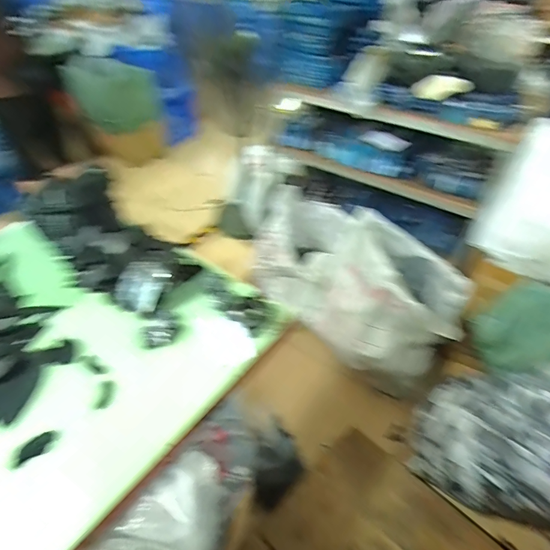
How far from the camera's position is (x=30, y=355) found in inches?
34.69

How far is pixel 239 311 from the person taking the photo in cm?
103.4

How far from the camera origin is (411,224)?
69.03 inches

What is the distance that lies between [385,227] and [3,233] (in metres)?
1.50

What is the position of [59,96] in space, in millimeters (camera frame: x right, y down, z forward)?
(-1384, -1145, 2380)

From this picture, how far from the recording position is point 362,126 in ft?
5.26

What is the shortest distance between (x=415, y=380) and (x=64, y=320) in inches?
52.84

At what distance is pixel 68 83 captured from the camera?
2.34m

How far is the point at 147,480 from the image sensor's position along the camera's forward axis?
28.91 inches

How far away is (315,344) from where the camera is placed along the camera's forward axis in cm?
168.8

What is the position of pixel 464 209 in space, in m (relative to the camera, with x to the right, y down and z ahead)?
(0.785, -0.270, 1.539)

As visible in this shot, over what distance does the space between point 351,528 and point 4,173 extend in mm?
2483

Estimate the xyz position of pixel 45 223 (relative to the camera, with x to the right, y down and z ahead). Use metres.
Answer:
(-0.675, -0.151, 1.095)

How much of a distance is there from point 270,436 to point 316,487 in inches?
9.07

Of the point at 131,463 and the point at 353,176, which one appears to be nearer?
the point at 131,463

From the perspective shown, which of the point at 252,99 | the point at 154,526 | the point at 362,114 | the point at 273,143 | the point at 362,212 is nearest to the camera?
the point at 154,526

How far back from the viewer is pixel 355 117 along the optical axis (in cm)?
153.7

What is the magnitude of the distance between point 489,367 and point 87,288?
1.47 m

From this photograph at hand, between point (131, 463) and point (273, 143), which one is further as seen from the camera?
point (273, 143)

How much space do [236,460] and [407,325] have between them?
0.95 m

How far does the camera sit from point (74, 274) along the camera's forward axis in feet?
3.58

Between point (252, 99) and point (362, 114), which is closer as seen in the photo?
point (362, 114)

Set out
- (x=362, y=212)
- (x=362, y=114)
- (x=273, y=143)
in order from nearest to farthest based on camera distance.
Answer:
(x=362, y=114), (x=362, y=212), (x=273, y=143)
